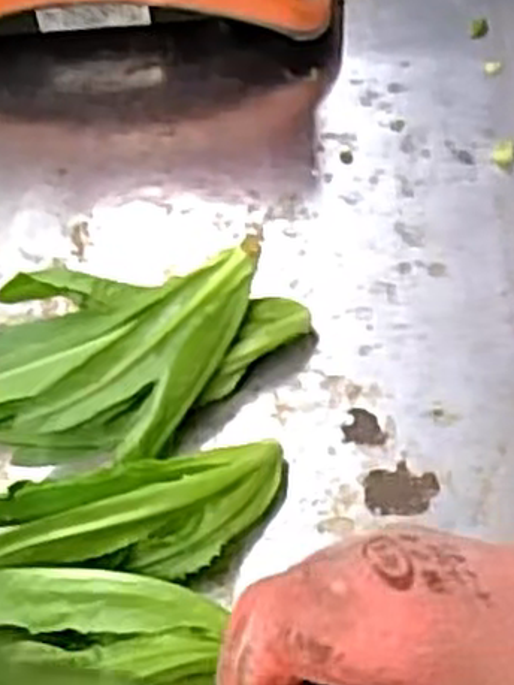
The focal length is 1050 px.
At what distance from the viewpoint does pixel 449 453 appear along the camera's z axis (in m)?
0.541

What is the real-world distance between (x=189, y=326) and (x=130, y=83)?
0.265 meters

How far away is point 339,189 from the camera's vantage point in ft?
2.134

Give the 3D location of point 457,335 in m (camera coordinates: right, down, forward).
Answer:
(0.112, -0.004, 0.580)

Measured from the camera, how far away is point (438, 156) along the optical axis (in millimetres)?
653

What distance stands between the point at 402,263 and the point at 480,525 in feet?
0.548

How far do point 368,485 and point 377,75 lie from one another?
307 mm

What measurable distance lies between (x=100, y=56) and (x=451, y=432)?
0.385m

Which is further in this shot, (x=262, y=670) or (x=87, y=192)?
(x=87, y=192)

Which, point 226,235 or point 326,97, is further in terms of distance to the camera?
point 326,97

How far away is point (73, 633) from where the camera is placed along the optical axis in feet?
1.541

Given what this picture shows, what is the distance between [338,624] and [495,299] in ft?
1.057

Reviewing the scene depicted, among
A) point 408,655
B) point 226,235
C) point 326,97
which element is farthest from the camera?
point 326,97

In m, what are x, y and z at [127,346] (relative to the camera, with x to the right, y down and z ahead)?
(-0.068, 0.002, 0.556)

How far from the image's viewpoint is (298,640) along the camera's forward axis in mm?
309

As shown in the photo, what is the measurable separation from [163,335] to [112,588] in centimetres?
14.2

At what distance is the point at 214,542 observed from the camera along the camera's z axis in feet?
1.675

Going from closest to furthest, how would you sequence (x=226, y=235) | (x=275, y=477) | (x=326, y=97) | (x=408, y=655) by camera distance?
(x=408, y=655), (x=275, y=477), (x=226, y=235), (x=326, y=97)

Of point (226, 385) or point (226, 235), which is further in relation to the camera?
point (226, 235)

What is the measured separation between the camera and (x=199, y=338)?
554 millimetres

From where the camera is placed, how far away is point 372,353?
580mm

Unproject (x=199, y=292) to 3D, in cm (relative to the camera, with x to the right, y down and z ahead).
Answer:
(-3.1, -2.7, 56.2)

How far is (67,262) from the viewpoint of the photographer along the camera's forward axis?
2.099ft
